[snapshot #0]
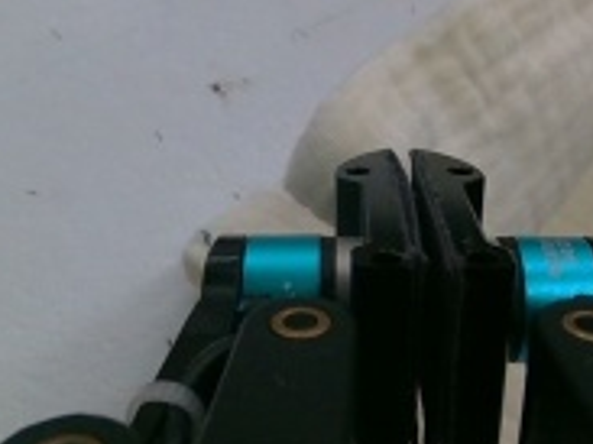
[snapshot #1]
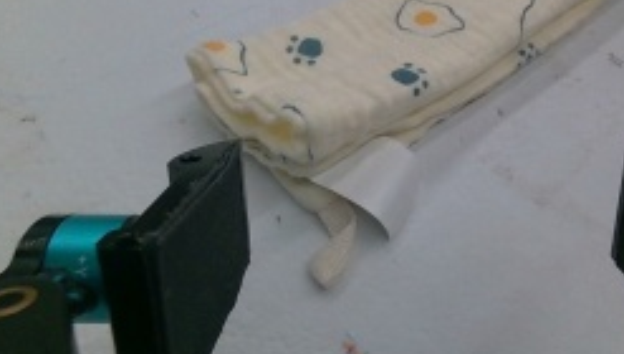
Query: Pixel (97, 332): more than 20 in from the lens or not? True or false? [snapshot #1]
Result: false
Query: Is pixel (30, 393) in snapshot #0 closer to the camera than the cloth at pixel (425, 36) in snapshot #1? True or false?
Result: true
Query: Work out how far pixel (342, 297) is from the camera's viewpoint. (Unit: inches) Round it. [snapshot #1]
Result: about 7 in
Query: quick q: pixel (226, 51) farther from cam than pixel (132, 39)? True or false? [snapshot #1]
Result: false
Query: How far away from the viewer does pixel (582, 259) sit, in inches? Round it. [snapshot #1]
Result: about 7 in
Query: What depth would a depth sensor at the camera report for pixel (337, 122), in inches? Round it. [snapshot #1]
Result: about 7 in
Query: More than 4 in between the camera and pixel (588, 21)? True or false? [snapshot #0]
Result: true
